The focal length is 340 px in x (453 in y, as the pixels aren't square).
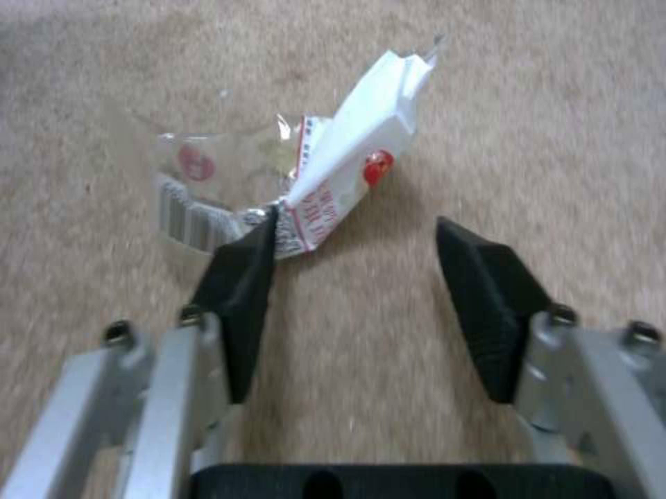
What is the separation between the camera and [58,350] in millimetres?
121

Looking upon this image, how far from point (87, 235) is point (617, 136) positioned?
0.293m

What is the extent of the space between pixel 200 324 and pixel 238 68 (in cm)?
18.5

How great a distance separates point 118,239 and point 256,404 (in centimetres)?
8.7

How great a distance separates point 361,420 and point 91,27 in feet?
0.928

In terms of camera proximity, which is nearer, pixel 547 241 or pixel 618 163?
pixel 547 241

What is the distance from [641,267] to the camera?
15.4 cm

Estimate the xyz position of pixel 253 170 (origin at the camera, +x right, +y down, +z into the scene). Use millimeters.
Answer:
(-39, -28, 163)

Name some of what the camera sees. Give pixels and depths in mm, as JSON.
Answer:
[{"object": "red-white packet", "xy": [334, 172], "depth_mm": 124}]

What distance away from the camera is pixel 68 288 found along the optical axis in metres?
0.134

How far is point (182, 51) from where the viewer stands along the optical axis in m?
0.234

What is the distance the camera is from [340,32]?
0.257 metres

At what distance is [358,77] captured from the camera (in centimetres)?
22.6

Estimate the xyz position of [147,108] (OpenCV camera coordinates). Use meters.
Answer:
(-0.111, -0.062, 0.198)

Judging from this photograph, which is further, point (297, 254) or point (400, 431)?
point (297, 254)

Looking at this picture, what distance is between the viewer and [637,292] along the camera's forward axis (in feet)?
0.481

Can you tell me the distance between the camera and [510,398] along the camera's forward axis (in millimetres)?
87

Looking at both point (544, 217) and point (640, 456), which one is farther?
point (544, 217)
